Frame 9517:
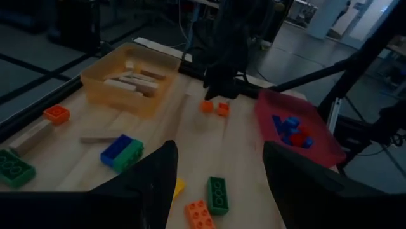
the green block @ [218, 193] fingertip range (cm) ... 29.7
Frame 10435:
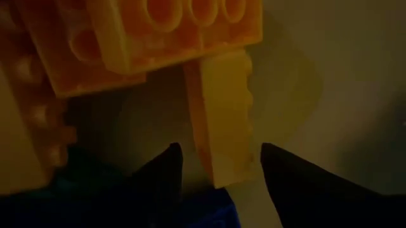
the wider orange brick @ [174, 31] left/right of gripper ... left
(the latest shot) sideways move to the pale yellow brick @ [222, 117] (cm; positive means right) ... -0.2
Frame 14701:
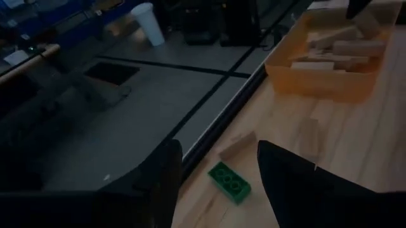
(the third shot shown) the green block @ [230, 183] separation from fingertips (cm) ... 21.5
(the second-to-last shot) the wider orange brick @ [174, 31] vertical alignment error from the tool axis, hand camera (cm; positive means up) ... 5.8
